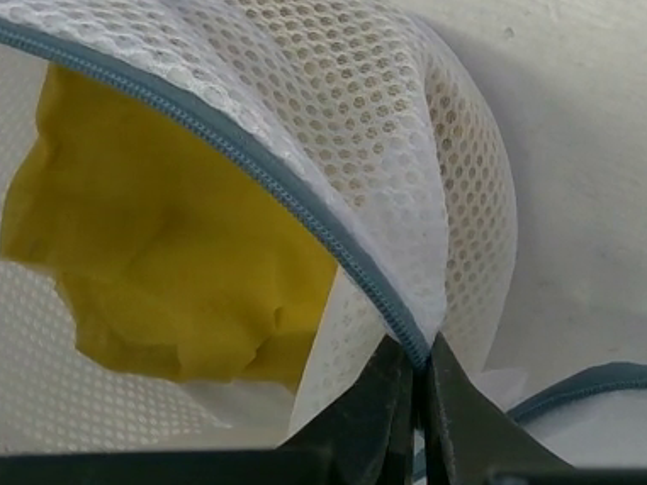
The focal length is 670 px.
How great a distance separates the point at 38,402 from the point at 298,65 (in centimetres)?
14.0

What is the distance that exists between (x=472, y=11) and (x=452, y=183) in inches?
2.95

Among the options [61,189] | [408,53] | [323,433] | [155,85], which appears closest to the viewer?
[323,433]

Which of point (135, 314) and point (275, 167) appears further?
point (135, 314)

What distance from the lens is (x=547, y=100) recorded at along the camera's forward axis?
19.8 centimetres

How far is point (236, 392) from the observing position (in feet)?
0.810

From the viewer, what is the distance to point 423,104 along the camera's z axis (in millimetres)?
148

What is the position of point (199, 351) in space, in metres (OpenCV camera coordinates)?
(-0.041, 0.037, 0.236)

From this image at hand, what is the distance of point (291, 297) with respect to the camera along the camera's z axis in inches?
9.26

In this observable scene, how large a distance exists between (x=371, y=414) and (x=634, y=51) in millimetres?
144

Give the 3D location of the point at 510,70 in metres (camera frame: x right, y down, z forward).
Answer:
(0.058, -0.054, 0.203)

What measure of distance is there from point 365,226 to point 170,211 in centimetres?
12.5

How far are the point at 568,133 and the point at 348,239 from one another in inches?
4.33

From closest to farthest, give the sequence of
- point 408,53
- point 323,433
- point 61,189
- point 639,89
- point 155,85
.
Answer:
point 323,433 → point 155,85 → point 408,53 → point 639,89 → point 61,189

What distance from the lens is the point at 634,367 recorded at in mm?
197

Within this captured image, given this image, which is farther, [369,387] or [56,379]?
[56,379]

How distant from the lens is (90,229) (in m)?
0.225

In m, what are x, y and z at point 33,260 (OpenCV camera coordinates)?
(-0.087, 0.005, 0.217)

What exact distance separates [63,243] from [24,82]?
0.165ft

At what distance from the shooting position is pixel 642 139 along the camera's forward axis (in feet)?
0.602

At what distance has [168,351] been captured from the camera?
23.5 centimetres

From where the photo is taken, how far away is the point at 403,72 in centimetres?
15.0

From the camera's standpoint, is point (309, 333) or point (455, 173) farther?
point (309, 333)
